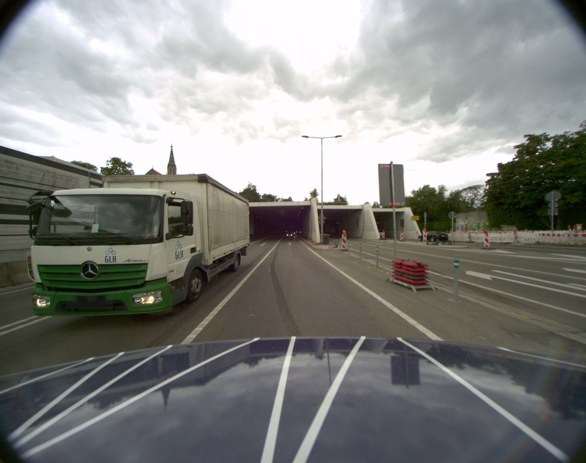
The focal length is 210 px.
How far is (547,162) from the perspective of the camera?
19828 mm

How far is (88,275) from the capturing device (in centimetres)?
342

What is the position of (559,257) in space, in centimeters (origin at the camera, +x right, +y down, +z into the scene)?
(1407, 127, 1089)

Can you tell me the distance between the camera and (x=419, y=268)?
887 centimetres

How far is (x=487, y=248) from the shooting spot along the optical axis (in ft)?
48.7

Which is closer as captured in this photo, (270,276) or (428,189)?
(270,276)

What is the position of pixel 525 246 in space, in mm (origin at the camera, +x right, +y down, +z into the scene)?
(20992, 1178, 18665)

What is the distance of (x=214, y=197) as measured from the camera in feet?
18.7

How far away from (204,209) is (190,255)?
1216 mm

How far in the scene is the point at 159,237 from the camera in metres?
3.97

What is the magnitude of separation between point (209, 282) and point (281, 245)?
18.4m

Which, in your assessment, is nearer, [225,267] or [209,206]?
[209,206]

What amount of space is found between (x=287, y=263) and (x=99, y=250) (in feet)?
25.7

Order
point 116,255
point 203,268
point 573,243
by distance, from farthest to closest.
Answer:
point 573,243 > point 203,268 > point 116,255

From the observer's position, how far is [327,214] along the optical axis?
171ft

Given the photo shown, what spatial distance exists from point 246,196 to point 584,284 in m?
70.0

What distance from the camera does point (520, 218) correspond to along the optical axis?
24344 millimetres

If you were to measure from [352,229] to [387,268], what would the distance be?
115 ft

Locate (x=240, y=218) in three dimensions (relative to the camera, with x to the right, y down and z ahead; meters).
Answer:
(-2.25, -0.63, 8.66)

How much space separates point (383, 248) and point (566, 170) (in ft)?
63.7

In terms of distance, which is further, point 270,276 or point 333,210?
point 333,210

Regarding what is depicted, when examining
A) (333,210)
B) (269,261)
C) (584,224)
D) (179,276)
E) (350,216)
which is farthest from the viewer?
(350,216)

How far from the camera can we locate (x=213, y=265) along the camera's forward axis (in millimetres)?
5589
